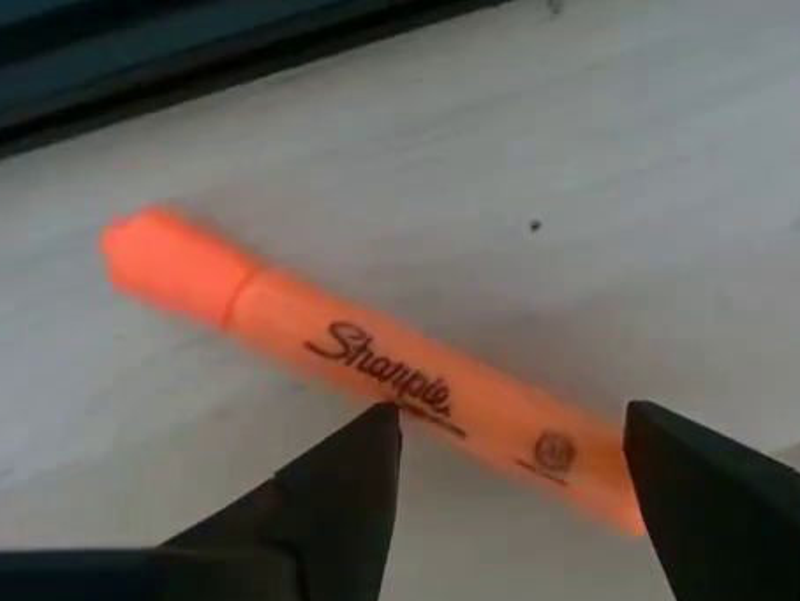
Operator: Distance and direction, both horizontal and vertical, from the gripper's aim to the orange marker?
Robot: 0.027 m to the left; 0.011 m up.
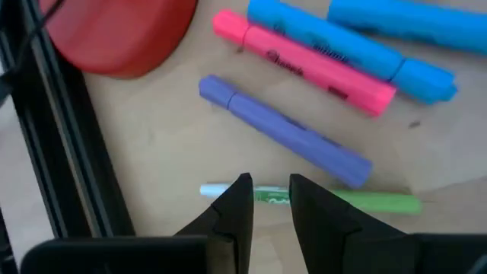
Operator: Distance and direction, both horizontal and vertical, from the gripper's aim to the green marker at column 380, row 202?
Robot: 0.069 m to the right; 0.028 m down.
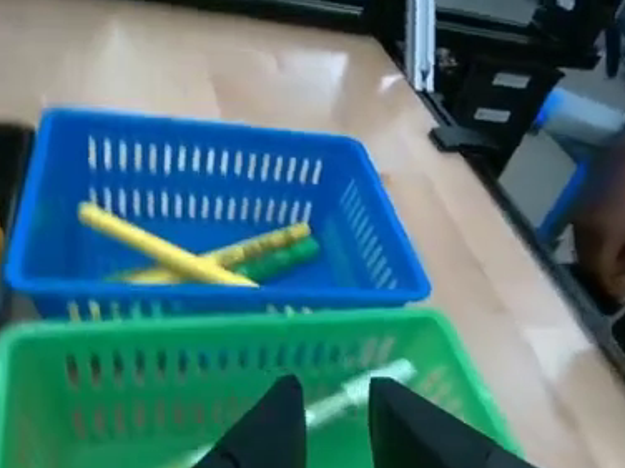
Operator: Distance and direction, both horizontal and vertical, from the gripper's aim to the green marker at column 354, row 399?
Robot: 0.018 m to the right; 0.051 m down.
